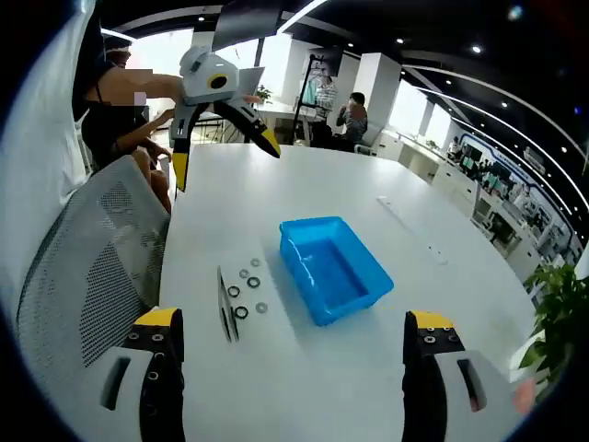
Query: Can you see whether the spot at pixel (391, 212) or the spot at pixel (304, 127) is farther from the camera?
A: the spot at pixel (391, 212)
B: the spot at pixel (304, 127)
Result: B
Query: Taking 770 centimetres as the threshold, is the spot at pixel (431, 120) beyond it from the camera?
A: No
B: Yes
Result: A
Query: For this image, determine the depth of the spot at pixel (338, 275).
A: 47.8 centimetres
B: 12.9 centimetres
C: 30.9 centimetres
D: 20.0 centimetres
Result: C
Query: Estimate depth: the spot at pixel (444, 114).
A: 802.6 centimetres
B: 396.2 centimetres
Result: B
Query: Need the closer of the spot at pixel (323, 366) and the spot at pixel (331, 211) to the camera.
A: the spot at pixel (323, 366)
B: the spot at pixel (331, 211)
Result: A
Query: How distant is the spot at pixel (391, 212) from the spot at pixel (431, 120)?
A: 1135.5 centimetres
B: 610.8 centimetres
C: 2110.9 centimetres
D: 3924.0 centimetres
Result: B
